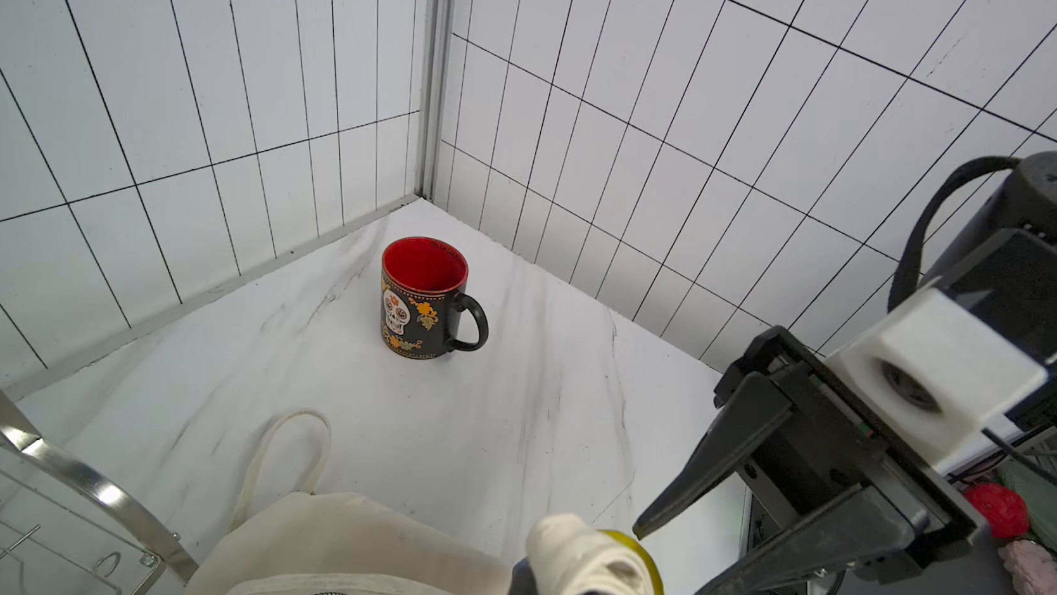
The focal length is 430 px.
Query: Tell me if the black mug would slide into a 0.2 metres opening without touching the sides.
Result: yes
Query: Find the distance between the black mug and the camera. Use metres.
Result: The range from the camera to the black mug is 0.484 metres.
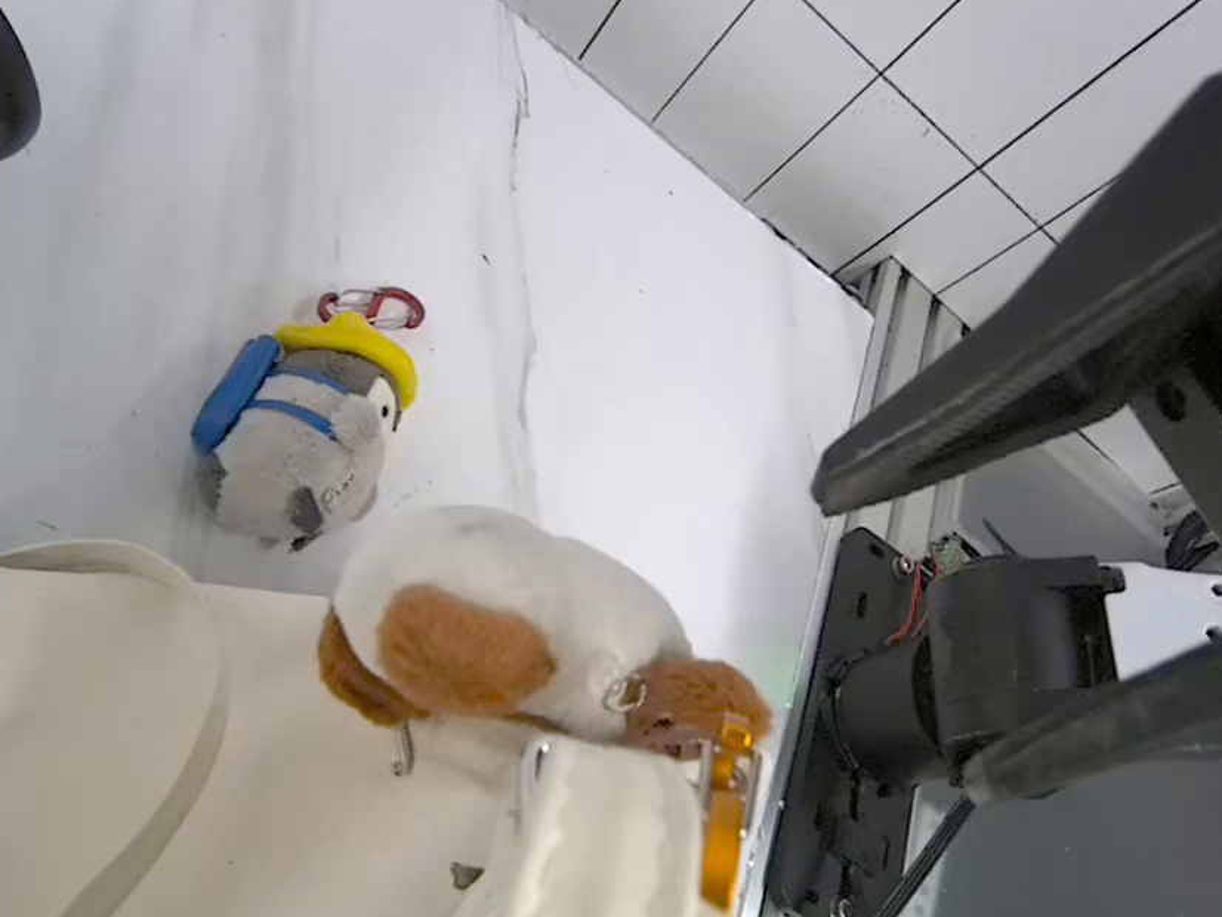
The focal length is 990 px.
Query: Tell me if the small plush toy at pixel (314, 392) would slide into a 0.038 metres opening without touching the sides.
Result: no
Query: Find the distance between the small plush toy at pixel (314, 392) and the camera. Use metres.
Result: The range from the camera to the small plush toy at pixel (314, 392) is 0.354 metres.
